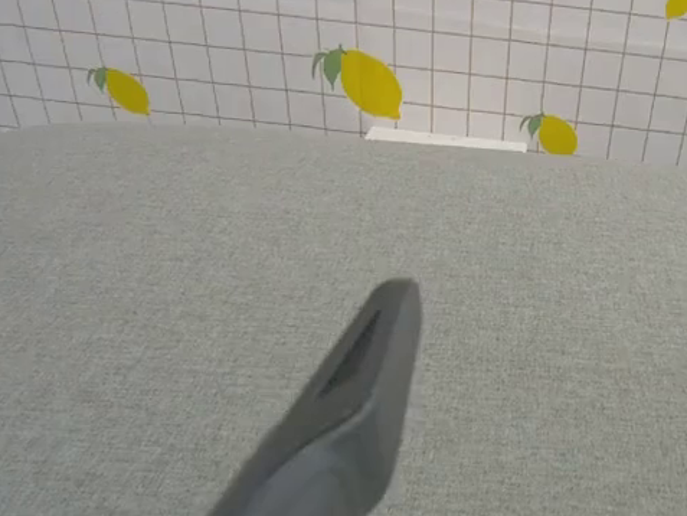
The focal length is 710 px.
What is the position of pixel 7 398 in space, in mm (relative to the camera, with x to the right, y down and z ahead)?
(-114, 49, 281)

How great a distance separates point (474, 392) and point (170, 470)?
4.02 inches

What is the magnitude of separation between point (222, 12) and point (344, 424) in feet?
3.145

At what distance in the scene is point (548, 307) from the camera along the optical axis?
29.1 cm

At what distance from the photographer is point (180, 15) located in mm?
988

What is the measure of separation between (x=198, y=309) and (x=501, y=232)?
5.61 inches

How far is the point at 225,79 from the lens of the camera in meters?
1.023

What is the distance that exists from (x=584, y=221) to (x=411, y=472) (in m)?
0.183

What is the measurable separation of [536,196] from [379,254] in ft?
0.346

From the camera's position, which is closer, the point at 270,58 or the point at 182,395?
the point at 182,395

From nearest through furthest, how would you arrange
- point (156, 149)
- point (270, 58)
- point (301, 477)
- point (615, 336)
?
point (301, 477) < point (615, 336) < point (156, 149) < point (270, 58)

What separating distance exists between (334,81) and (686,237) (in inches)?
27.88

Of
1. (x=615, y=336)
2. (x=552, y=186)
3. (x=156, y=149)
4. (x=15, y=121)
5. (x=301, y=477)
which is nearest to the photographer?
(x=301, y=477)

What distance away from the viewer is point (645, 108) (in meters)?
0.872

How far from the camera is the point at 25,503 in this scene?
0.793 ft

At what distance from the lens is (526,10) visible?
33.54 inches

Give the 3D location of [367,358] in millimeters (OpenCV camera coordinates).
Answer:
(3, 13, 94)

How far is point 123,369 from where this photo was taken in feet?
0.939

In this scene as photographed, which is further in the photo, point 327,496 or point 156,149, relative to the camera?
point 156,149

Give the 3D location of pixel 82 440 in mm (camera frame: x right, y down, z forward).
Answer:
(-83, 60, 260)

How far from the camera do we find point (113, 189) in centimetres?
41.4

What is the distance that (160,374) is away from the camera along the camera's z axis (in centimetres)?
28.1

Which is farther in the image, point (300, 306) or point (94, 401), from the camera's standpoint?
point (300, 306)
